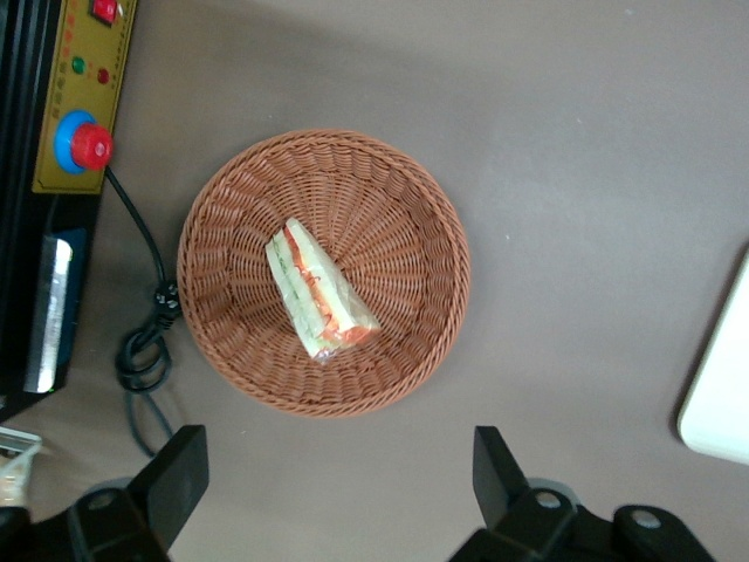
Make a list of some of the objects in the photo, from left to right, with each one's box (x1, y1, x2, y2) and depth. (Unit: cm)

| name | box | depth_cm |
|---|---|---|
| brown wicker basket | [179, 130, 469, 417] | 48.1 |
| wrapped sandwich | [266, 218, 380, 361] | 39.7 |

